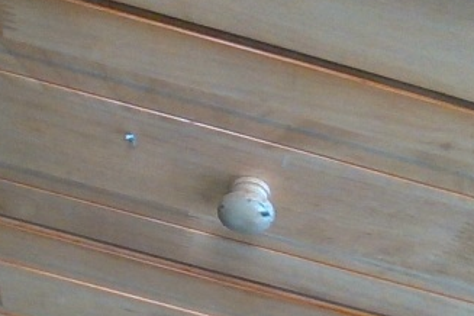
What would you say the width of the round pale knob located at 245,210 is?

2.2 cm, roughly.

